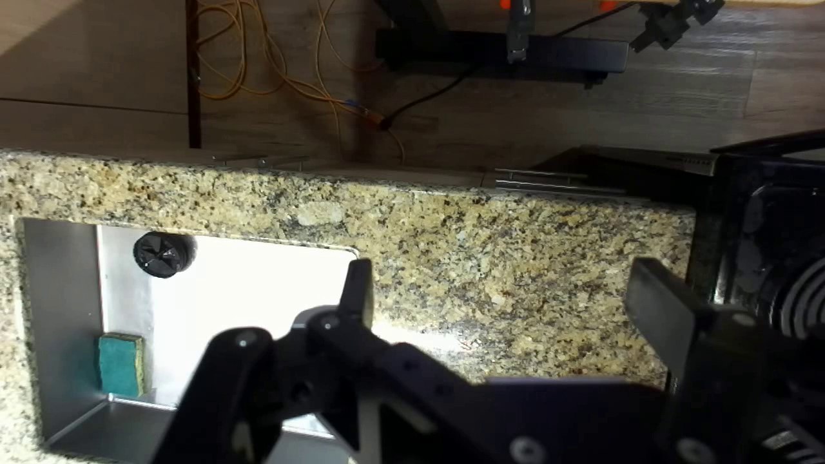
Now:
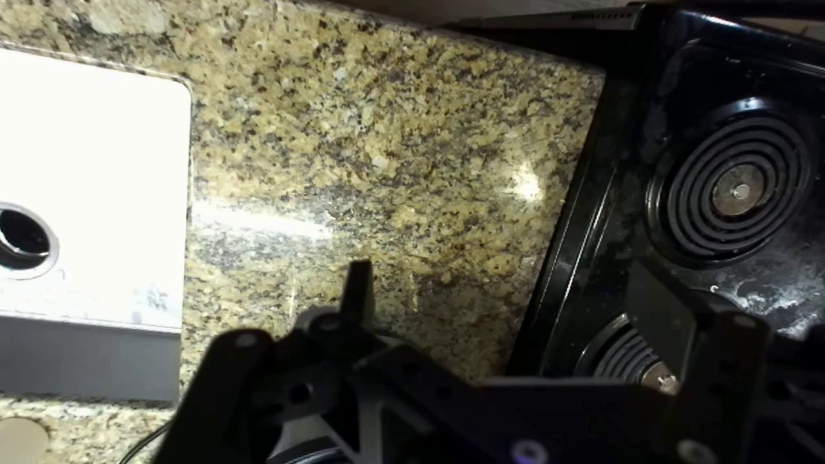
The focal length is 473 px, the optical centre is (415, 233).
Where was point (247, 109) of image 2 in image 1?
[395, 266]
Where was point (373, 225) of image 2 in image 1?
[497, 352]
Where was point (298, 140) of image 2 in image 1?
[432, 287]
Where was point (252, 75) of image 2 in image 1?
[399, 243]
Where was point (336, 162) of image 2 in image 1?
[463, 302]
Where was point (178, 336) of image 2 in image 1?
hidden
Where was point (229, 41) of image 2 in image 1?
[383, 221]
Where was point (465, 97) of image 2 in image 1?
[564, 244]
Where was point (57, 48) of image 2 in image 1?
[278, 237]
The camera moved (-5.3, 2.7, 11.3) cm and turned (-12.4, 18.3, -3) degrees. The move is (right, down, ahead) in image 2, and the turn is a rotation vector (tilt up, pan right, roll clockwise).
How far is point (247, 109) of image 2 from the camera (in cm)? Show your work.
In image 1: (395, 266)
Lens distortion: small
Without the rotation = (395, 266) rotated by (12.4, -18.3, 3) degrees = (236, 156)
Disparity in y = 156 - 109 = 47 px
Pixels from centre = 156 - 233 = -77 px
Depth = (focal length * move down - pixels from centre * move ahead) / disparity = (473 * 2.7 - (-77) * 11.3) / 47 = (1277.1 - (-870.1)) / 47 = 2147.2 / 47 = 45.7 cm
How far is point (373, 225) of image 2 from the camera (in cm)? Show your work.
In image 1: (497, 352)
Lens distortion: small
Without the rotation = (497, 352) rotated by (12.4, -18.3, 3) degrees = (340, 246)
Disparity in x = 340 - 373 = -33 px
Pixels from centre = 340 - 415 = -75 px
Depth = (focal length * move right - pixels from centre * move ahead) / disparity = (473 * (-5.3) - (-75) * 11.3) / (-33) = (-2506.9 - (-847.5)) / (-33) = -1659.4 / (-33) = 50.3 cm
